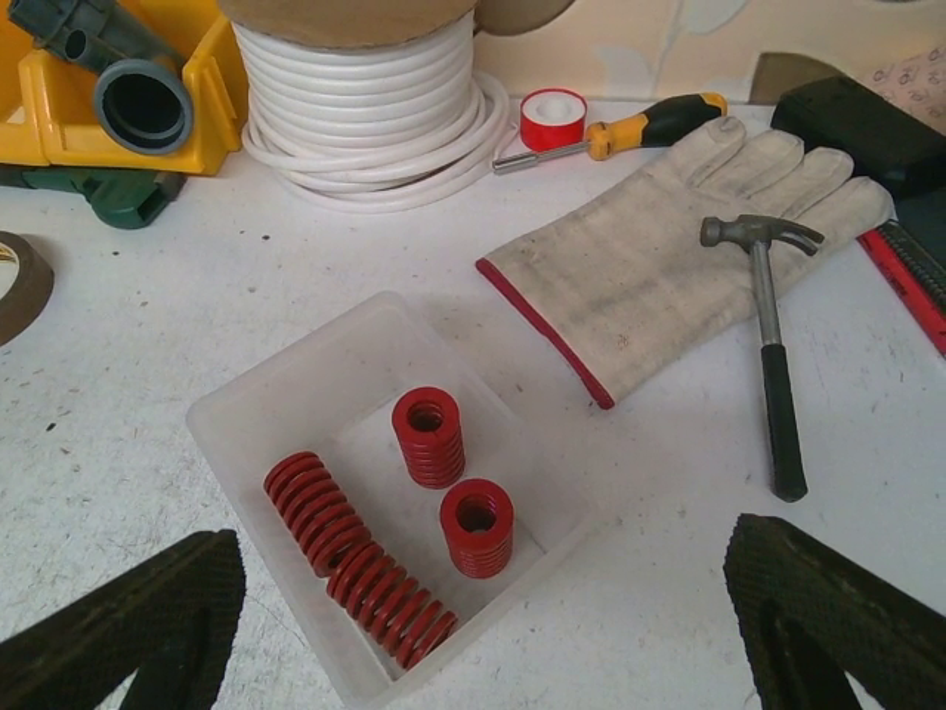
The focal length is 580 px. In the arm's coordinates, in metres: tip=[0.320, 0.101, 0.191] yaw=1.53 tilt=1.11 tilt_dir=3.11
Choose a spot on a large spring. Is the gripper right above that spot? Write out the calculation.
Large spring: at (386, 599)
Spot straight below the gripper: (486, 686)
Error right in the image ≈ -0.040 m
Error up in the image ≈ 0.027 m
Image right, in the arm's axes = (cos(yaw), sin(yaw)) = (cos(1.53), sin(1.53)) = (0.041, 0.999)
Image up, in the arm's axes = (-sin(yaw), cos(yaw)) = (-0.999, 0.041)
Move = error right × image right + error up × image up = -0.040 × (0.041, 0.999) + 0.027 × (-0.999, 0.041) = (-0.029, -0.039) m
New position = tip + move = (0.320, 0.101) + (-0.029, -0.039) = (0.291, 0.062) m
Length of the move = √((-0.029)² + (-0.039)²) = 0.049 m
Lined up (within 0.02 m)? 0.049 ≥ 0.02, so no
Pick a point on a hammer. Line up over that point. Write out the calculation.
Hammer: at (754, 232)
Spot straight below the gripper: (486, 686)
Error right in the image ≈ 0.160 m
Error up in the image ≈ 0.229 m
Image right, in the arm's axes = (cos(yaw), sin(yaw)) = (cos(1.53), sin(1.53)) = (0.041, 0.999)
Image up, in the arm's axes = (-sin(yaw), cos(yaw)) = (-0.999, 0.041)
Move = error right × image right + error up × image up = 0.160 × (0.041, 0.999) + 0.229 × (-0.999, 0.041) = (-0.222, 0.169) m
New position = tip + move = (0.320, 0.101) + (-0.222, 0.169) = (0.098, 0.270) m
Length of the move = √((-0.222)² + 0.169²) = 0.279 m
Lined up already (within 0.02 m)? 0.279 ≥ 0.02, so no
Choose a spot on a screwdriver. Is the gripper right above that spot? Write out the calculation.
Screwdriver: at (658, 126)
Spot straight below the gripper: (486, 686)
Error right in the image ≈ 0.129 m
Error up in the image ≈ 0.355 m
Image right, in the arm's axes = (cos(yaw), sin(yaw)) = (cos(1.53), sin(1.53)) = (0.041, 0.999)
Image up, in the arm's axes = (-sin(yaw), cos(yaw)) = (-0.999, 0.041)
Move = error right × image right + error up × image up = 0.129 × (0.041, 0.999) + 0.355 × (-0.999, 0.041) = (-0.349, 0.143) m
New position = tip + move = (0.320, 0.101) + (-0.349, 0.143) = (-0.029, 0.244) m
Length of the move = √((-0.349)² + 0.143²) = 0.377 m
Lined up (within 0.02 m)? 0.377 ≥ 0.02, so no
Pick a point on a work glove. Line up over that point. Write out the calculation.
Work glove: at (615, 281)
Spot straight below the gripper: (486, 686)
Error right in the image ≈ 0.079 m
Error up in the image ≈ 0.209 m
Image right, in the arm's axes = (cos(yaw), sin(yaw)) = (cos(1.53), sin(1.53)) = (0.041, 0.999)
Image up, in the arm's axes = (-sin(yaw), cos(yaw)) = (-0.999, 0.041)
Move = error right × image right + error up × image up = 0.079 × (0.041, 0.999) + 0.209 × (-0.999, 0.041) = (-0.206, 0.087) m
New position = tip + move = (0.320, 0.101) + (-0.206, 0.087) = (0.114, 0.188) m
Length of the move = √((-0.206)² + 0.087²) = 0.224 m
Lined up already (within 0.02 m)? 0.224 ≥ 0.02, so no
